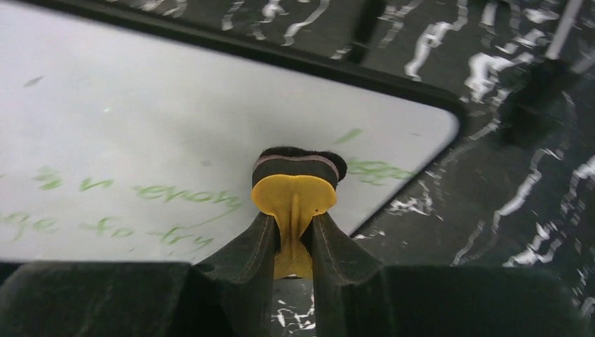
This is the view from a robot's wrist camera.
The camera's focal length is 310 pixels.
**checking depth order, the point at (198,239) or the point at (66,67) nearer the camera?**
point at (66,67)

**depth of the point at (116,106)
In m, please. Number only.**
0.105

**Checking: how far is the point at (1,198) from my camera right now in m? Number only.**
0.146

**What distance separates the point at (92,178) from the camera in m? Number only.**
0.137

**Could you estimate how far the point at (163,140) is from the camera in m? Number only.**
0.120

**Compute the depth of the point at (14,142) in camera coordinates. In m, please. Number only.**
0.116

